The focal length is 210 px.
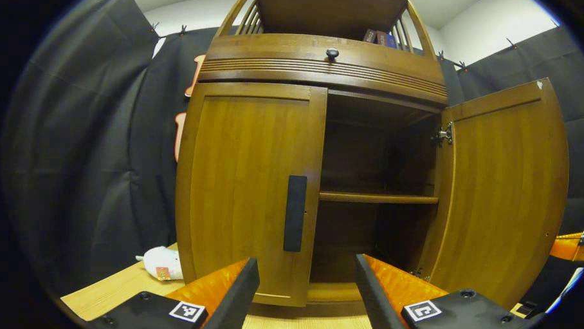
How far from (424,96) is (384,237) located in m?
0.543

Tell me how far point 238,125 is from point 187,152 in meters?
0.116

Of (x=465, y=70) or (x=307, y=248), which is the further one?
(x=465, y=70)

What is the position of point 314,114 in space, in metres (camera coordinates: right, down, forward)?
(0.039, -0.102, 0.356)

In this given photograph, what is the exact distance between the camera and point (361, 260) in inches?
5.08

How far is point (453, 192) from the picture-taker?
30.5 cm

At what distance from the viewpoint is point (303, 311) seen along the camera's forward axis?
1.348 feet

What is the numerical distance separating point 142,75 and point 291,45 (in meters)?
0.979

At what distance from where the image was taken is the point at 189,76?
932 millimetres

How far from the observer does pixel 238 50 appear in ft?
1.222

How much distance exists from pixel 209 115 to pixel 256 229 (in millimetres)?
256

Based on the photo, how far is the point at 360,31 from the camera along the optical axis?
0.702 m

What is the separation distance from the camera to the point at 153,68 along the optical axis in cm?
84.8

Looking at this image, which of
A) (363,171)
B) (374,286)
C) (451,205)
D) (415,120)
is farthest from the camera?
(363,171)

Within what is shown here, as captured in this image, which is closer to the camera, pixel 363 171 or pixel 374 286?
pixel 374 286

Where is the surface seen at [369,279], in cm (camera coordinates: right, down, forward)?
(4.6, 8.0, 10.1)

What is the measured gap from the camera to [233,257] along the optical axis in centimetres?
35.9
